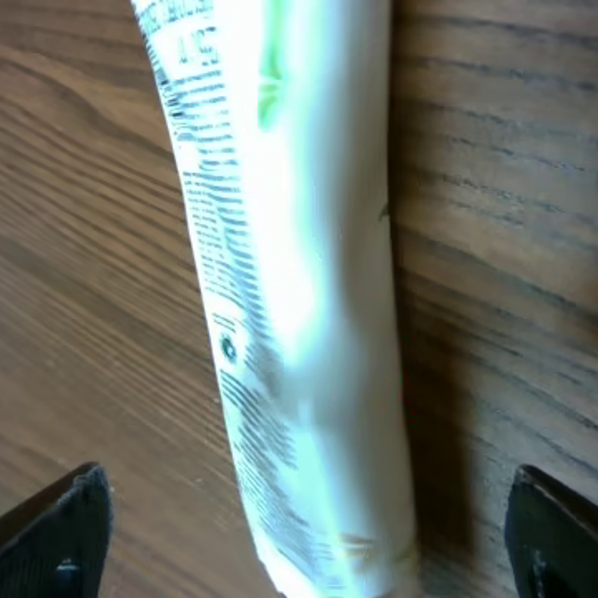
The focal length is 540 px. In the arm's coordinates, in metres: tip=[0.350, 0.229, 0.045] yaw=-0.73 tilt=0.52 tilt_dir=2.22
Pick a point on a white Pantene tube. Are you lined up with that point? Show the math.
White Pantene tube: at (268, 65)
Going straight down, the gripper lands at: (378, 409)
Error right in the picture: about -0.022 m
Error up in the picture: about 0.073 m
Picture right, in the arm's axes = (cos(yaw), sin(yaw)) = (cos(-0.73), sin(-0.73)) = (0.745, -0.667)
Picture up, in the arm's axes = (-sin(yaw), cos(yaw)) = (0.667, 0.745)
Move = error right * picture right + error up * picture up = -0.022 * (0.745, -0.667) + 0.073 * (0.667, 0.745) = (0.032, 0.069) m
Target = tip + move = (0.350, 0.229) + (0.032, 0.069) = (0.382, 0.298) m
Distance to move = sqrt(0.032^2 + 0.069^2) = 0.076 m
Lined up (within 0.02 m)? 0.076 >= 0.02, so no
